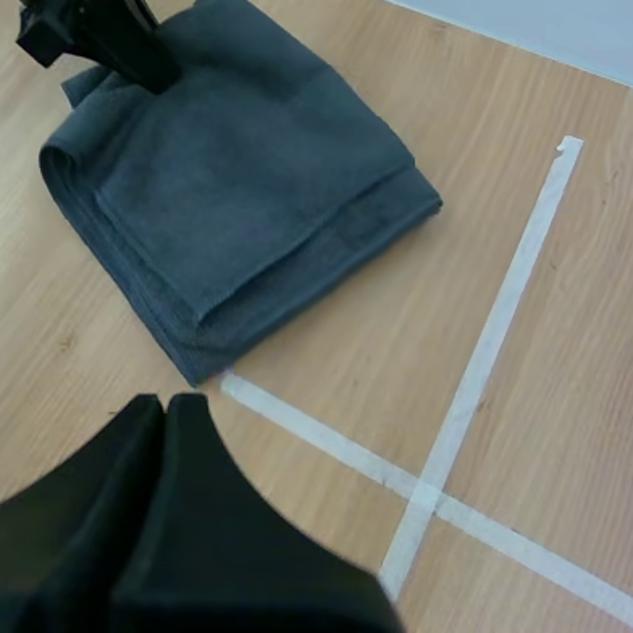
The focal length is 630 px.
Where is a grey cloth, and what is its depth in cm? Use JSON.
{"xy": [231, 192], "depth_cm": 35.9}
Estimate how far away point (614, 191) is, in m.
0.38
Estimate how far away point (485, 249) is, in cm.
36.6
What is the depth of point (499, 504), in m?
0.31
